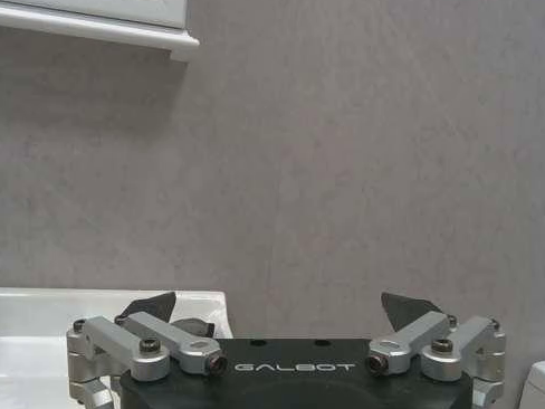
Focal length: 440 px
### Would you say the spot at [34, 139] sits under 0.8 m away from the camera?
yes

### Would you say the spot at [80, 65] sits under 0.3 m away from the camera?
no

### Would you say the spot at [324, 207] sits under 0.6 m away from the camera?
no

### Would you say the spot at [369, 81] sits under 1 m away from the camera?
yes

